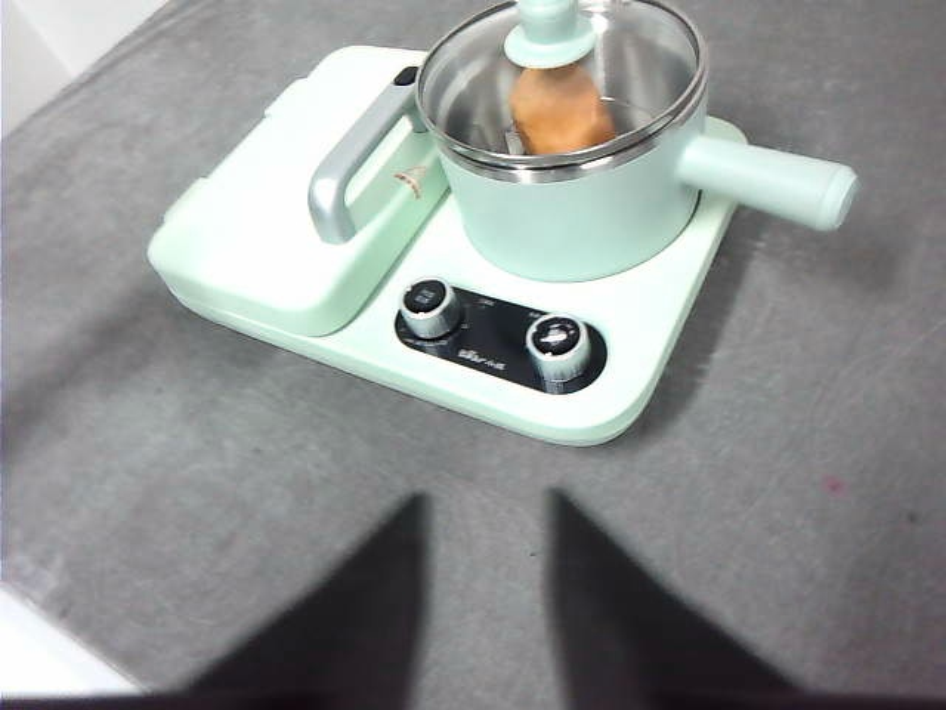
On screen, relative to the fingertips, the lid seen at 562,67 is higher.
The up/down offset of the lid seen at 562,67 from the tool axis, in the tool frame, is 8 centimetres up.
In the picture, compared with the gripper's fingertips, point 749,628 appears lower.
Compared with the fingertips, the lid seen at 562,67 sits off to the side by 4 centimetres to the right.
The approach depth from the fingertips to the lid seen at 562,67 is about 28 centimetres.
